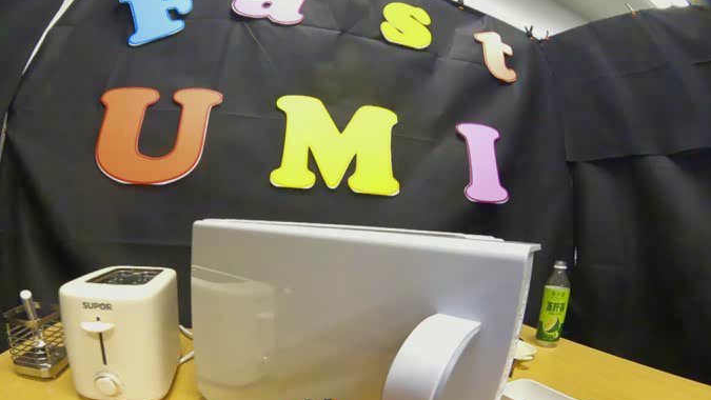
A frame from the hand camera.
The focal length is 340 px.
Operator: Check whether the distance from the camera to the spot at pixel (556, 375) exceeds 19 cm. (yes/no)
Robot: Yes.
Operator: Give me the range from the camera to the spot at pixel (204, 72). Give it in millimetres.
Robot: Looks like 793 mm.
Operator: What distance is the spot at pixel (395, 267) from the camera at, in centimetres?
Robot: I'd say 15.1 cm.
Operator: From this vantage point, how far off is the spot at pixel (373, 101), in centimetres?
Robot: 94.9 cm.
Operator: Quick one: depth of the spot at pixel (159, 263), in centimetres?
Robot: Estimated at 67.4 cm.
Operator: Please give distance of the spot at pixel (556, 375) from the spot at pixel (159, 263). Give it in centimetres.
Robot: It comes to 86.8 cm.
